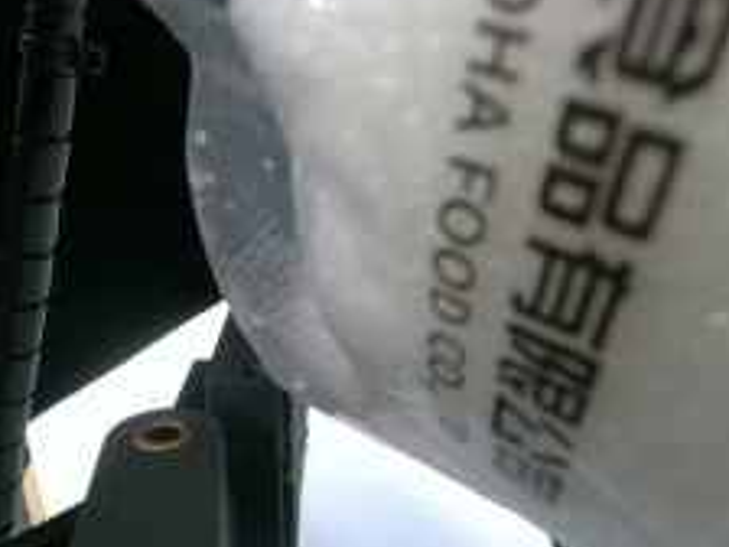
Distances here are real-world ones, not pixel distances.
direct distance point (174, 307)–point (76, 363) ... 6 cm
camera depth of point (50, 480) ... 34 cm
point (310, 532) distance from point (50, 480) ... 15 cm
point (76, 363) depth value ... 39 cm
camera depth of point (310, 532) ... 27 cm
point (206, 291) distance to camera ... 42 cm
lens-to-point (102, 340) distance ... 40 cm
